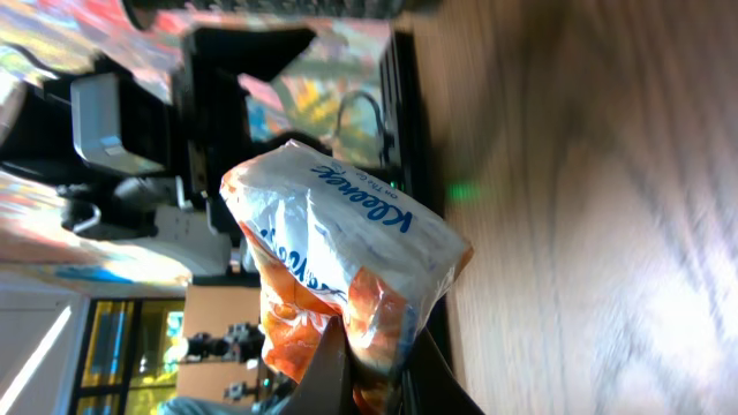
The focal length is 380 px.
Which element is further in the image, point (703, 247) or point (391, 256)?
point (703, 247)

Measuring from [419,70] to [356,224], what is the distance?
1.214 feet

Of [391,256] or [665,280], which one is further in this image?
[665,280]

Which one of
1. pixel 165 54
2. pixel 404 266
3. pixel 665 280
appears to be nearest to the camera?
pixel 404 266

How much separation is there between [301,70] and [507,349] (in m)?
1.016

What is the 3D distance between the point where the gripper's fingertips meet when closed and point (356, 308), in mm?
30

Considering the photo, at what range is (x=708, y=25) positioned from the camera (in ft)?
0.467

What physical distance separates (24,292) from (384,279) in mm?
5131

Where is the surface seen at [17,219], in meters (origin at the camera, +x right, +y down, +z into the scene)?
(-1.934, 0.078, 2.061)

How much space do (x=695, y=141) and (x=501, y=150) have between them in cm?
12.5

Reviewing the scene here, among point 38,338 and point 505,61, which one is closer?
point 505,61

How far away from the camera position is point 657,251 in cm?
15.7

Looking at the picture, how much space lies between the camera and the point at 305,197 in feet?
0.274

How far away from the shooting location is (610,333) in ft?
0.579

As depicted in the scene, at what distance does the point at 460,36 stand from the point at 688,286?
0.259m

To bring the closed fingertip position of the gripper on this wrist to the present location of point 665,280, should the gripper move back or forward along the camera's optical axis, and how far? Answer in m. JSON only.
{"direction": "forward", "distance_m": 0.058}

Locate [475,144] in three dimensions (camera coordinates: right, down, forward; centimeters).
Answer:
(8.7, -4.8, 29.6)

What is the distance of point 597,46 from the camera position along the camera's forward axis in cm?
18.9

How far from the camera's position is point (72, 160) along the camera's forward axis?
9.86 inches

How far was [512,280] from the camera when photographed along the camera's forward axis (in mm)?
246

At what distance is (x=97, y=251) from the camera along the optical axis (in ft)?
9.010

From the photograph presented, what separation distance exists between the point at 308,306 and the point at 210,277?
47.9 cm

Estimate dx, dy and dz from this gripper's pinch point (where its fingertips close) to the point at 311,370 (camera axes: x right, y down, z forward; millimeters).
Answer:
(-9, -6, -30)

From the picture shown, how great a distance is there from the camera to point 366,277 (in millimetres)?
69

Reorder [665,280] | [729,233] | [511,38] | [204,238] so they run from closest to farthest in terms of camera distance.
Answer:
[729,233] < [665,280] < [511,38] < [204,238]

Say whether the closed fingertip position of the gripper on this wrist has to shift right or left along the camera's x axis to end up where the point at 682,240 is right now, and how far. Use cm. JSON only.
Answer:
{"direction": "right", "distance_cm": 12.7}

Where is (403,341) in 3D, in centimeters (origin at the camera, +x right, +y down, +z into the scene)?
(0.7, 2.5, 6.9)
